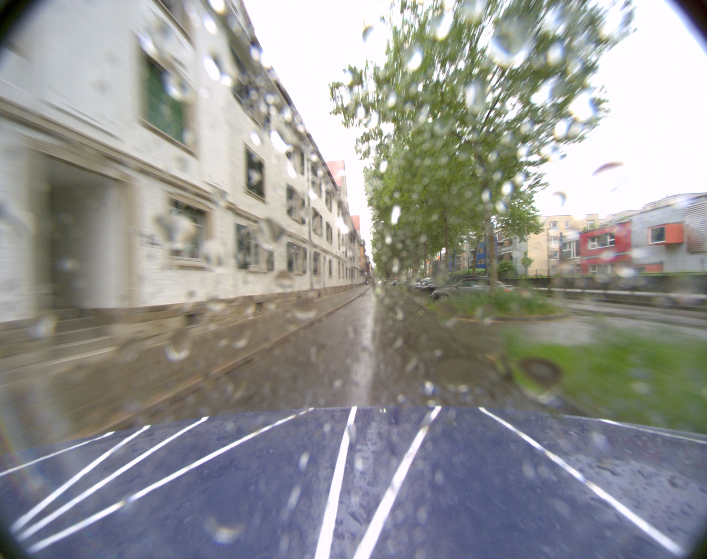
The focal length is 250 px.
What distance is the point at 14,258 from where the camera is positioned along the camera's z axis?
11.5 ft

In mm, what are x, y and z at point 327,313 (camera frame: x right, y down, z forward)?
(-1196, 1378, 10909)

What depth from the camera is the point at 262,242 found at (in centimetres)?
1023

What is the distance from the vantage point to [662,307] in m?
10.1

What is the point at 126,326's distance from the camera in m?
4.85

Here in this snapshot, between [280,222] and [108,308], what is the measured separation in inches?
303

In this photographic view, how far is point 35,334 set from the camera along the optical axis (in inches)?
142

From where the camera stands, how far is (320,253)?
18.3 metres

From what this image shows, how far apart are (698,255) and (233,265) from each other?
3521cm

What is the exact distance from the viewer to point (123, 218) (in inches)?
191

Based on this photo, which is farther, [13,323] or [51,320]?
[51,320]

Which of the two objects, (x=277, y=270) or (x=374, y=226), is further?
(x=374, y=226)

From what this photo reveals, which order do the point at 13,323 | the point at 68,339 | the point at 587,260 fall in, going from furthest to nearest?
the point at 587,260 → the point at 68,339 → the point at 13,323

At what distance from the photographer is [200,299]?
22.1 feet

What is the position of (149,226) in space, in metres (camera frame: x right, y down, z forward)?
(-4.45, -1.20, 5.36)

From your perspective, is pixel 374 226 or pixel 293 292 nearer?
pixel 293 292

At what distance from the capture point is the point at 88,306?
5.01 metres

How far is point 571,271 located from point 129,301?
4201 centimetres

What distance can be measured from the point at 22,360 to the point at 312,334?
5.39 m

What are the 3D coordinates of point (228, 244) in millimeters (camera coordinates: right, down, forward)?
(-3987, -1193, 7803)

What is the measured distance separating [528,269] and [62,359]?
5204cm

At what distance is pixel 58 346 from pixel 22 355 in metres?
0.85

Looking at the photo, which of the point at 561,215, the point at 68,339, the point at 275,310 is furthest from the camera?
the point at 561,215
